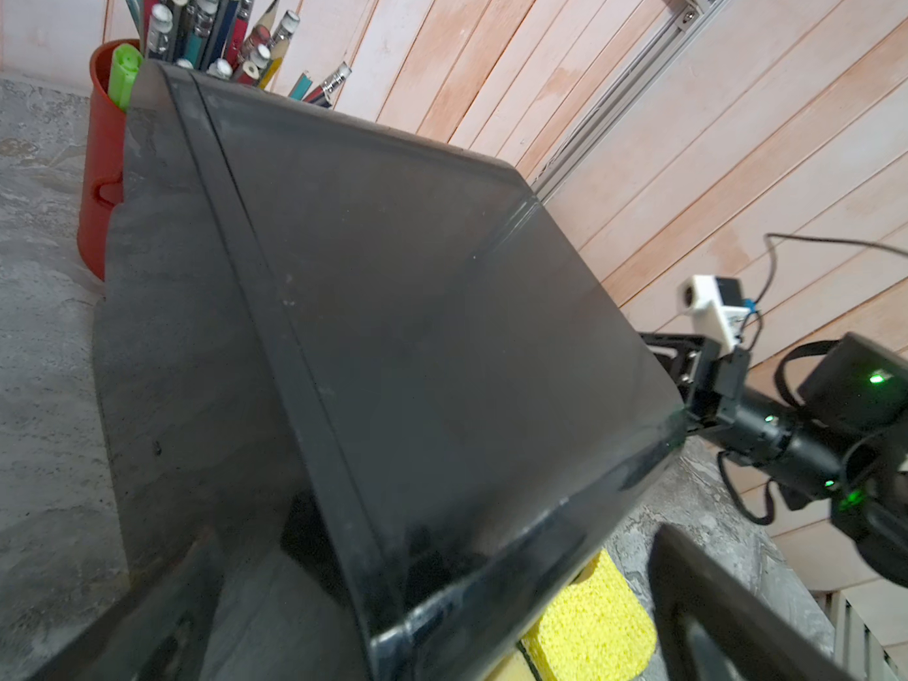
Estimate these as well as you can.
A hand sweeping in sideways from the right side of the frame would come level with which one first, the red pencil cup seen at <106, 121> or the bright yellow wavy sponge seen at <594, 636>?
the bright yellow wavy sponge

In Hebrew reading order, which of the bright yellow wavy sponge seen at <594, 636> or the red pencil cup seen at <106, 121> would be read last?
the red pencil cup

